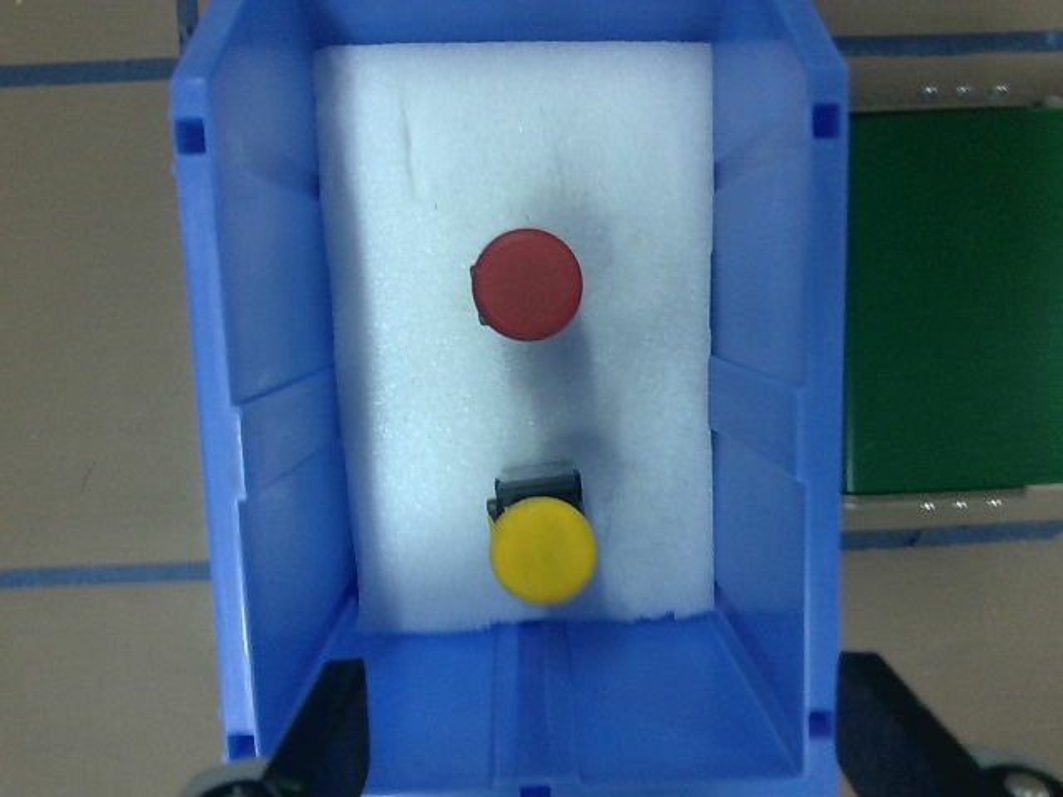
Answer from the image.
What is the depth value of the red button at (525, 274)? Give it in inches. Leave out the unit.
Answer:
10.3
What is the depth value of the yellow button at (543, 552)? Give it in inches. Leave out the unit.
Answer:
11.5
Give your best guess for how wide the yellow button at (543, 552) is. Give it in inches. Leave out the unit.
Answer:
1.6
